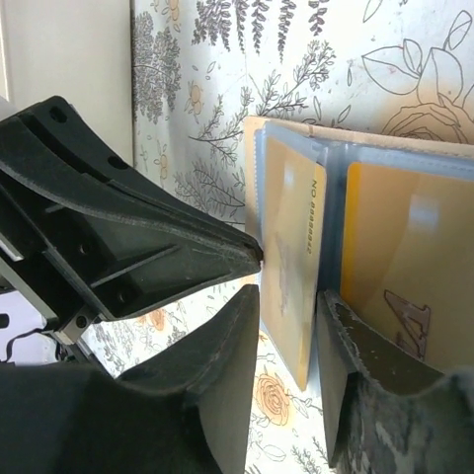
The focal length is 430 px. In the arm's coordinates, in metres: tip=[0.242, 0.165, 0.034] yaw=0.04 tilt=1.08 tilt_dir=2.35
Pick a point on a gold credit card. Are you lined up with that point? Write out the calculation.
Gold credit card: at (439, 231)
Going straight down, the gripper lands at: (307, 289)
Gap right in the picture: about 0.052 m
Gap up in the picture: about 0.027 m
Picture right, in the arm's axes = (cos(yaw), sin(yaw)) = (cos(0.04), sin(0.04)) = (0.999, 0.040)
Picture up, in the arm's axes = (-sin(yaw), cos(yaw)) = (-0.040, 0.999)
Move = gap right * picture right + gap up * picture up = 0.052 * (0.999, 0.040) + 0.027 * (-0.040, 0.999) = (0.051, 0.029) m
Goal = tip + move = (0.242, 0.165) + (0.051, 0.029) = (0.293, 0.194) m
Length of the move = sqrt(0.051^2 + 0.029^2) = 0.059 m
Lined up (within 0.02 m)? 0.059 >= 0.02, so no
